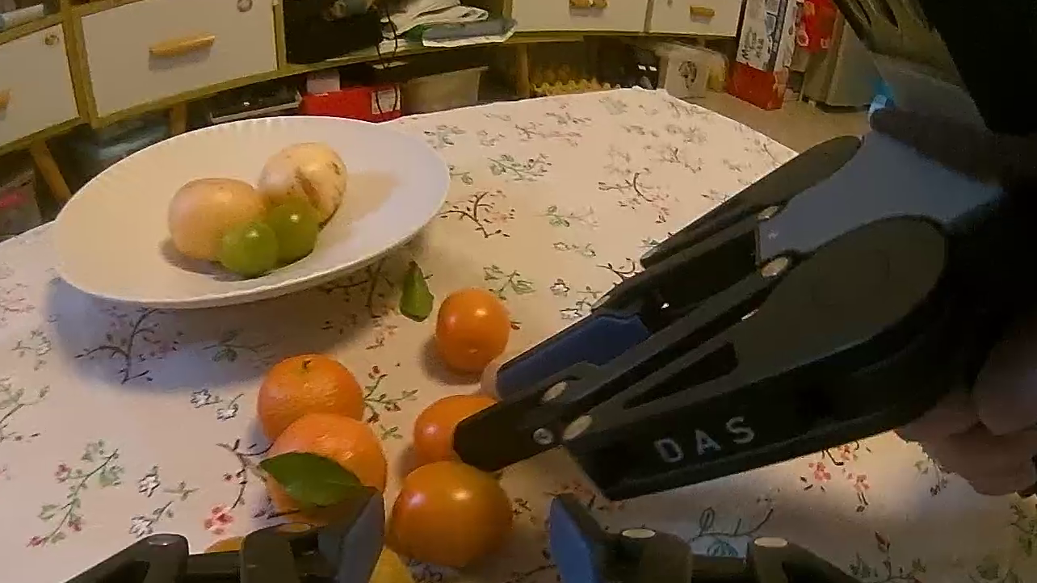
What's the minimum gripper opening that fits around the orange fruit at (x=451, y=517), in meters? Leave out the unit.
0.035
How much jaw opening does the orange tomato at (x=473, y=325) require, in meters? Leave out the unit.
0.029
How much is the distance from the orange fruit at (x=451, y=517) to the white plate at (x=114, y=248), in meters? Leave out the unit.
0.225
